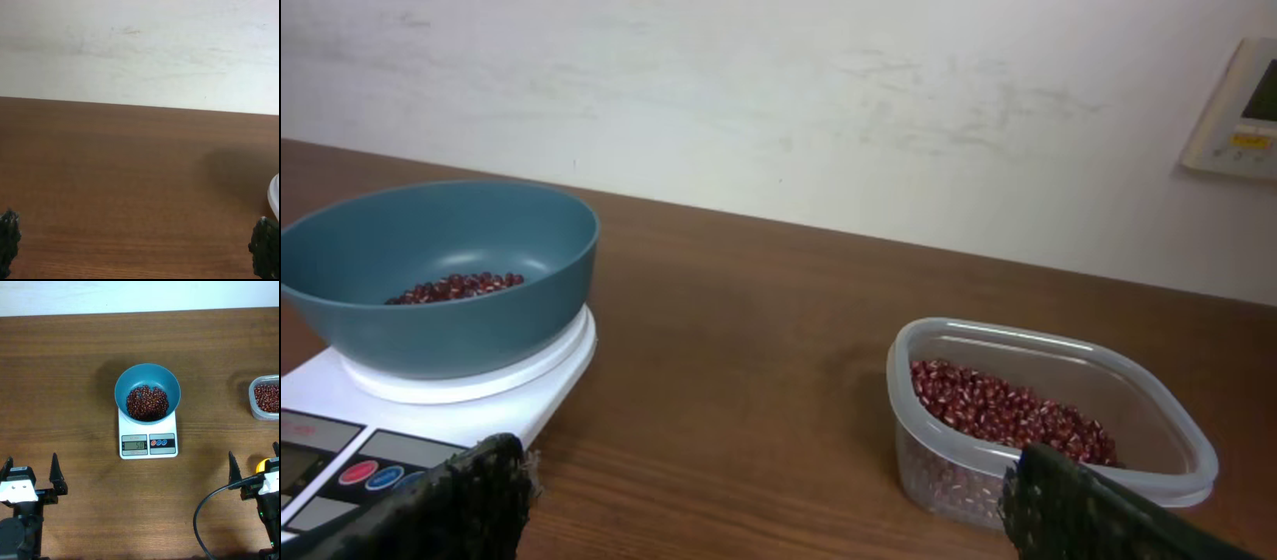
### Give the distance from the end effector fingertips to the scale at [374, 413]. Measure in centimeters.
28.9

